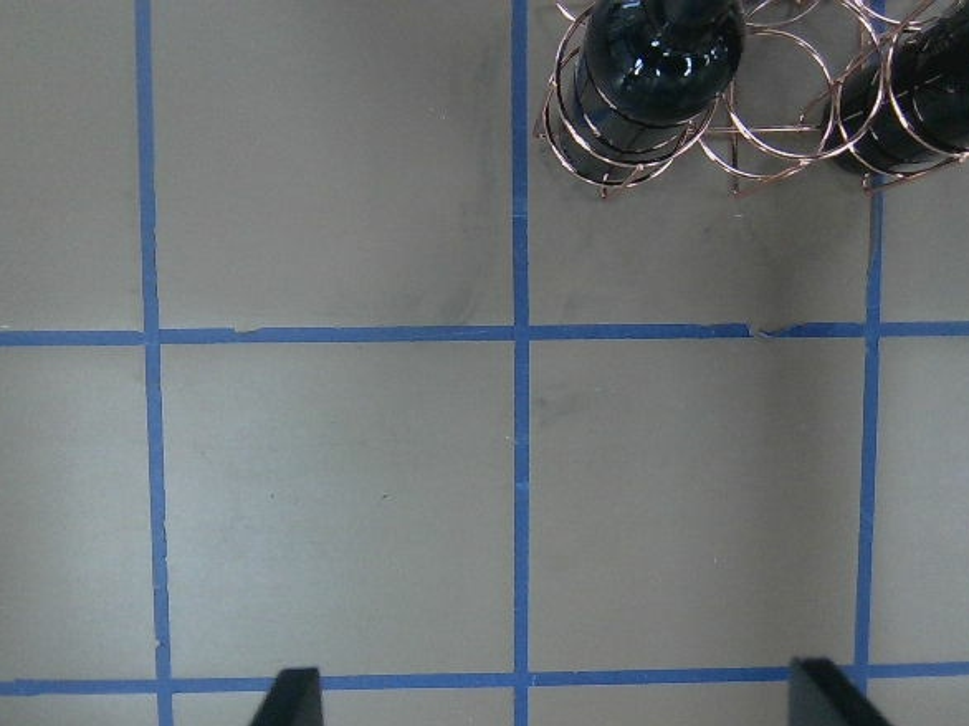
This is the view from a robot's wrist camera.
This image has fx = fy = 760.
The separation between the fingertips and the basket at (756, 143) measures 0.399 metres.
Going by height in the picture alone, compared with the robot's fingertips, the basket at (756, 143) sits higher.
